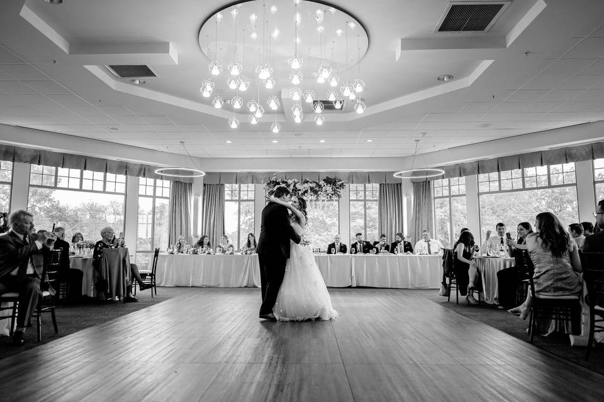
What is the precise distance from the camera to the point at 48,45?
5.05 meters

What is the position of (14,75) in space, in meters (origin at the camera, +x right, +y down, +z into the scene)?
(-4.71, -2.05, 6.21)

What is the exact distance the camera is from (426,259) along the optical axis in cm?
880

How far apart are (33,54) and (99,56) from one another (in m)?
0.90

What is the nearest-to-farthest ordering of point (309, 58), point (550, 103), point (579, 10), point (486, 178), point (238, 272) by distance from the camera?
point (579, 10) → point (309, 58) → point (550, 103) → point (238, 272) → point (486, 178)

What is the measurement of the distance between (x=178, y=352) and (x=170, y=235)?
9536 millimetres

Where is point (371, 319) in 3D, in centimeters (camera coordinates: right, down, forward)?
(94, 160, 513)

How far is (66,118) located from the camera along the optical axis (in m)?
8.52

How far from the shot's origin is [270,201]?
5.15 m

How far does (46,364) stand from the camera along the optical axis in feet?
10.3

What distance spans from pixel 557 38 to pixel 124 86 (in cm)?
667

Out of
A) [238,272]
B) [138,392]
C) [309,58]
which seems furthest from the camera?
[238,272]

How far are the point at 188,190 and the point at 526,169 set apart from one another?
10496 millimetres

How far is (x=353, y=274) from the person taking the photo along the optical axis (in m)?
8.94

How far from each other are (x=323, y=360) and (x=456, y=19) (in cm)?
429

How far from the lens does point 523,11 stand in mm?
4504

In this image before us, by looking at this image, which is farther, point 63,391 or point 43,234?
point 43,234

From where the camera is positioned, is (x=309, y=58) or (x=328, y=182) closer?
(x=309, y=58)

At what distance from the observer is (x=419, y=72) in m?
6.23

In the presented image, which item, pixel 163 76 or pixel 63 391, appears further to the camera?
pixel 163 76

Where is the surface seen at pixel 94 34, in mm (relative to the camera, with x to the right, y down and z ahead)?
(-2796, -2246, 5102)

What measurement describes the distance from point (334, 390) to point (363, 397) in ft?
0.69

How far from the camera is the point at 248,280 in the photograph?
9016 millimetres
